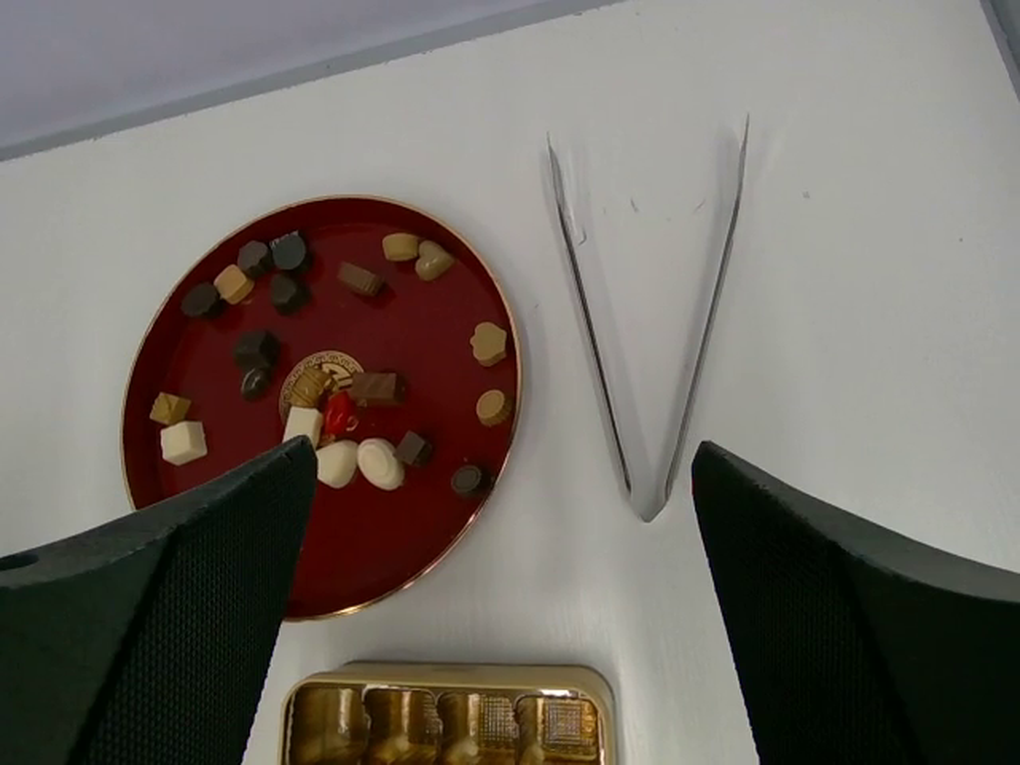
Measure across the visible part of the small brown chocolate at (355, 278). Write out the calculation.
True span ≈ 3.2 cm
Edge pixels: (340, 270), (378, 290)
Apparent span = √((378 − 340)² + (290 − 270)²) = 43 px
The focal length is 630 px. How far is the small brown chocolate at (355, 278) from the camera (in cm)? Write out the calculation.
Depth = focal length × true span ÷ apparent span = 630 × 3.2 ÷ 43 = 46.9 cm
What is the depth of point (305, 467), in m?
0.144
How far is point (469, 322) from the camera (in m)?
0.438
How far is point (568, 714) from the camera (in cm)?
33.4
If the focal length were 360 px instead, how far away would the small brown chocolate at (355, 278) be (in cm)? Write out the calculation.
Depth = focal length × true span ÷ apparent span = 360 × 3.2 ÷ 43 = 26.8 cm
